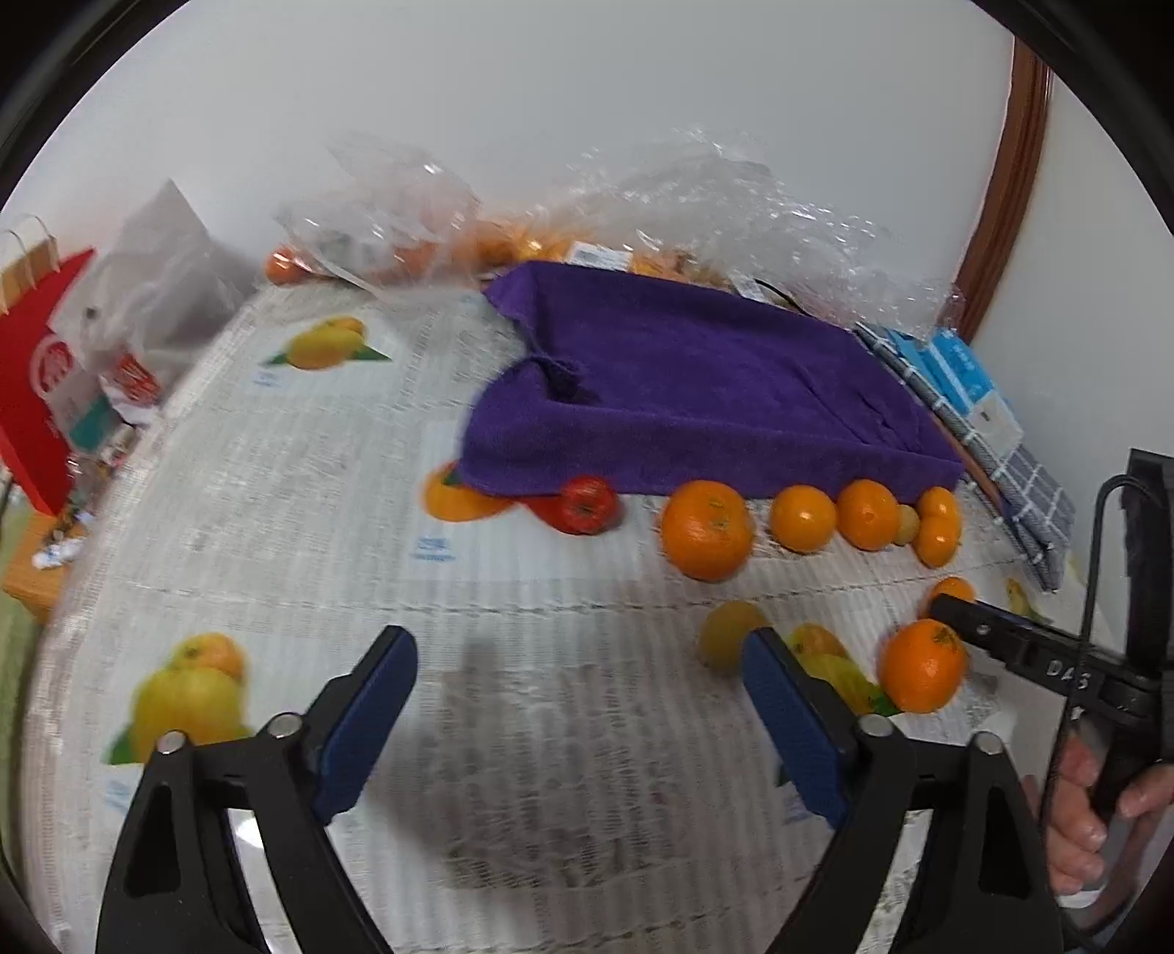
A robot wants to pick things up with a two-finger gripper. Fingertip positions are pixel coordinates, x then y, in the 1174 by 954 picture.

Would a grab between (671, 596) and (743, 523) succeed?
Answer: Yes

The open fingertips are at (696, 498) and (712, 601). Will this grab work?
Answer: Yes

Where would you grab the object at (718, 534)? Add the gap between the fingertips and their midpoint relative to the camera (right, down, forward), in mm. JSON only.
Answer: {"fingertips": [[636, 506], [761, 584]], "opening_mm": 64, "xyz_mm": [51, 16, 187]}

